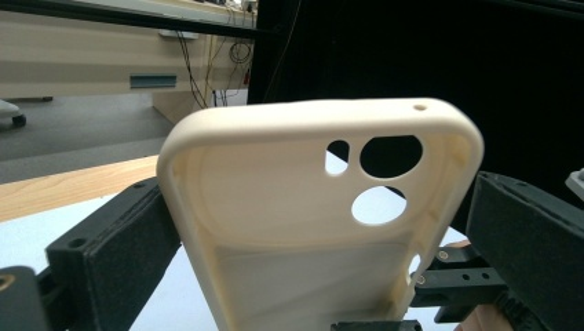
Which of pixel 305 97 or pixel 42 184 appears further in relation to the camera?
pixel 305 97

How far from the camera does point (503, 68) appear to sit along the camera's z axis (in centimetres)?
84.8

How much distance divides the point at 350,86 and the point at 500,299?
1.27 m

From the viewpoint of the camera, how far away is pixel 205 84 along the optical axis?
161.7cm

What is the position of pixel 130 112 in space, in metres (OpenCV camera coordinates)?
(-1.028, -0.335, 1.878)

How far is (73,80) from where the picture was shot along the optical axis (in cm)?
119.5

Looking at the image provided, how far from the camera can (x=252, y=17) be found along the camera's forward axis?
1.59 m

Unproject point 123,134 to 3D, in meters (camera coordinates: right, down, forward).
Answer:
(-0.938, -0.171, 1.644)

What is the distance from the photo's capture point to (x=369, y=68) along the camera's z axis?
125.2cm

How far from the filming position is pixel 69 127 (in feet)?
5.18

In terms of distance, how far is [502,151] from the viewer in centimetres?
87.8

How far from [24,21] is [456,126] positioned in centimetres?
140.8

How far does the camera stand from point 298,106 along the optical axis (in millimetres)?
70

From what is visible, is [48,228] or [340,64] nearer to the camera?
[48,228]

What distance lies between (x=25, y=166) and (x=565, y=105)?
1898 mm

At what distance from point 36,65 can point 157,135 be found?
2.240 ft

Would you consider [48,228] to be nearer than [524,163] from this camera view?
Yes
